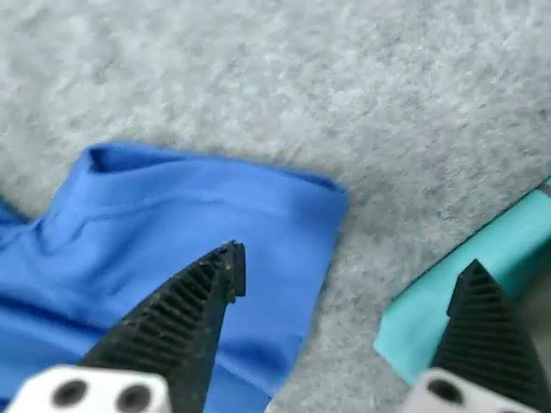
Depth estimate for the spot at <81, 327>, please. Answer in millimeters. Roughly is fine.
184 millimeters
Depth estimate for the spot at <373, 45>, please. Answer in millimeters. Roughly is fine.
125 millimeters
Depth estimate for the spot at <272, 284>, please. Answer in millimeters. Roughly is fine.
173 millimeters
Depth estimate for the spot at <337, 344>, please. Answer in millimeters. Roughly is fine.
192 millimeters
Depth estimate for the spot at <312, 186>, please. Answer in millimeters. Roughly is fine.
147 millimeters
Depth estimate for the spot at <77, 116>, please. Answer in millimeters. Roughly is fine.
142 millimeters
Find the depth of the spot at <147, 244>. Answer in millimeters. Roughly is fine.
164 millimeters
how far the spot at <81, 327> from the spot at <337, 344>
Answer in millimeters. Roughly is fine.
122 millimeters
